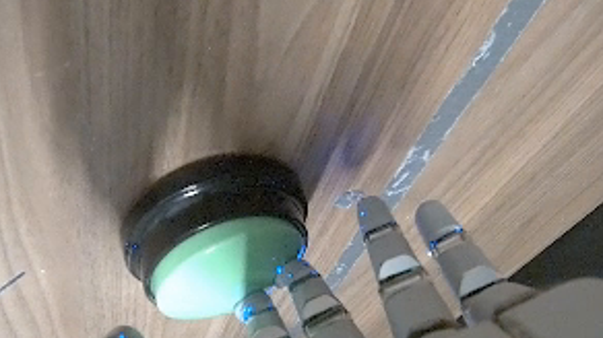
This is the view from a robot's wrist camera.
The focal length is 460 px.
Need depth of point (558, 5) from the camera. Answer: 147 millimetres
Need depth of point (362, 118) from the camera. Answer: 151 millimetres
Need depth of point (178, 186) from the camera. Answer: 134 millimetres
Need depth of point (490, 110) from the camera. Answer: 170 millimetres
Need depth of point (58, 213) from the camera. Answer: 133 millimetres
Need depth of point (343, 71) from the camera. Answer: 135 millimetres
